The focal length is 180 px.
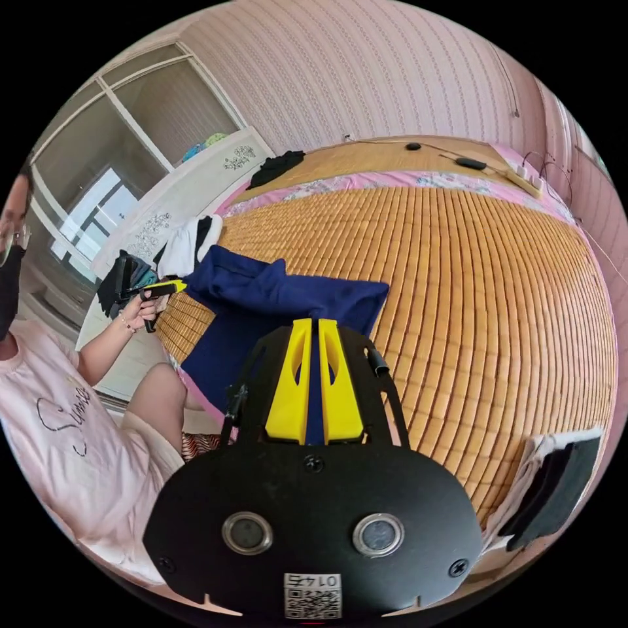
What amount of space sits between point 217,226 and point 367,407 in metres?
0.883

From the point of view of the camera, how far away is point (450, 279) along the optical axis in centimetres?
26.8

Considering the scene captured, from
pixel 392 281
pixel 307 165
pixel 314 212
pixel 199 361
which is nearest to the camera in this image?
pixel 392 281

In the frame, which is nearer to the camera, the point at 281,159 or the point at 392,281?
the point at 392,281

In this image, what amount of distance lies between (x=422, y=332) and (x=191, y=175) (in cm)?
157.5

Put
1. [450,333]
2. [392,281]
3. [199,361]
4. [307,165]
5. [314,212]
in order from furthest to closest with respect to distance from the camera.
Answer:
[307,165]
[314,212]
[199,361]
[392,281]
[450,333]

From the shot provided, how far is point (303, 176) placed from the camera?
803 millimetres

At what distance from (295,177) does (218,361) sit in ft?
3.353

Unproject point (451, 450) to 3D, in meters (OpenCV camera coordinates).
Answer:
(0.175, 0.166, 0.161)

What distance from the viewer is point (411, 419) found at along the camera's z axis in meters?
0.203

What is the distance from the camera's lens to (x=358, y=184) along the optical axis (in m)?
0.548

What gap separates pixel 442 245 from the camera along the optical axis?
304mm

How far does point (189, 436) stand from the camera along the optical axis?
0.378 m

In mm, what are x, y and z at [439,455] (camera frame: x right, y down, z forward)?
(161, 172, 164)

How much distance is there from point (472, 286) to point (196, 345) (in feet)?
2.100

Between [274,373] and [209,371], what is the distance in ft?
1.271

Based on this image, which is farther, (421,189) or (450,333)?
(421,189)

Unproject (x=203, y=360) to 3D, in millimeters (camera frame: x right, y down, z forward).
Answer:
(-277, 99, 404)

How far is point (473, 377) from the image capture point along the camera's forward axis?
18.9cm

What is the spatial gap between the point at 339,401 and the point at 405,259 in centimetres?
34.2

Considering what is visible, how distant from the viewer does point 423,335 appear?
24.6cm

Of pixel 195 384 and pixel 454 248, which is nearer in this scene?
pixel 454 248

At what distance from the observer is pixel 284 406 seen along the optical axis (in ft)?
0.217
